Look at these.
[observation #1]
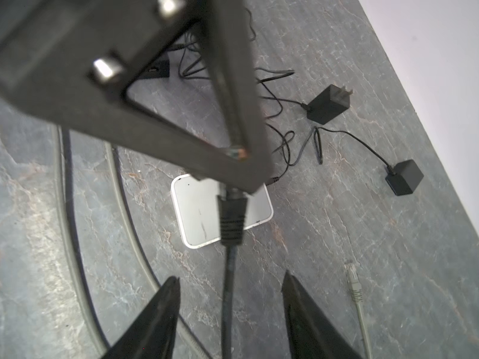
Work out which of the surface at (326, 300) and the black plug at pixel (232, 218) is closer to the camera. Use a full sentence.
In this photo, of the surface at (326, 300) and the black plug at pixel (232, 218), the one closer to the camera is the black plug at pixel (232, 218).
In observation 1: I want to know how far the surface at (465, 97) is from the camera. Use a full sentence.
The distance between the lens and the surface at (465, 97) is 38.3 centimetres.
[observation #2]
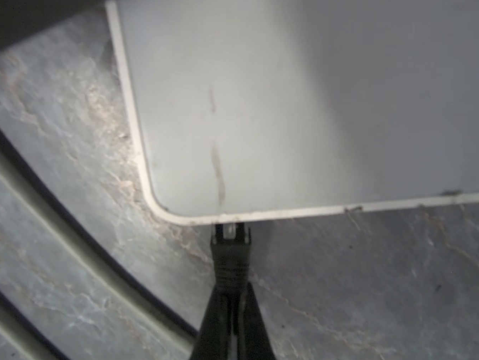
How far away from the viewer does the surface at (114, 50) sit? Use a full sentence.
Looking through the camera, the surface at (114, 50) is about 7.1 centimetres away.
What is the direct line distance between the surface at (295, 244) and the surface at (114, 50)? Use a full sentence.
The direct distance between the surface at (295, 244) and the surface at (114, 50) works out to 9.0 centimetres.
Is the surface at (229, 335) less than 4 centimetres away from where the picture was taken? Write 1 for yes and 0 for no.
0
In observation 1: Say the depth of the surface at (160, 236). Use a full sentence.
The surface at (160, 236) appears at a camera distance of 20.5 centimetres.
